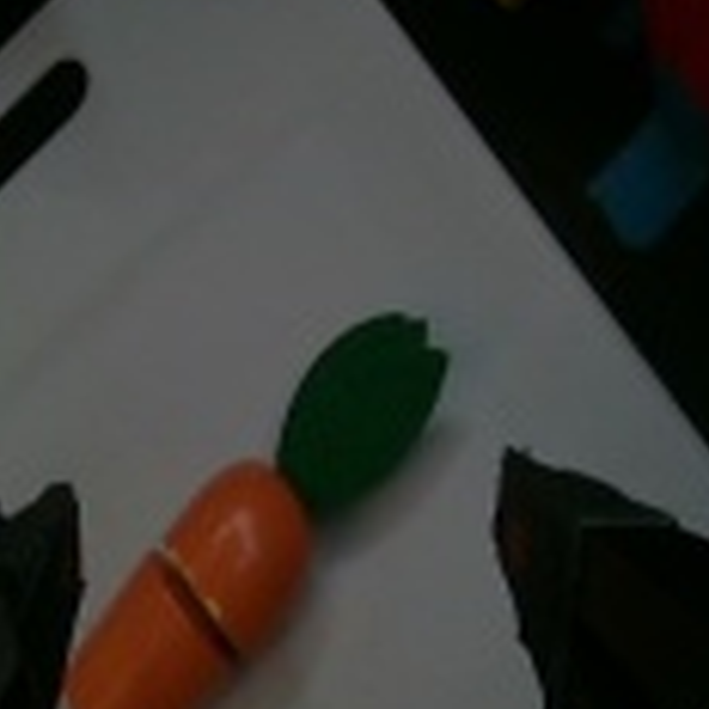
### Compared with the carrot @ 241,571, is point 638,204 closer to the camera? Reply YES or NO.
NO

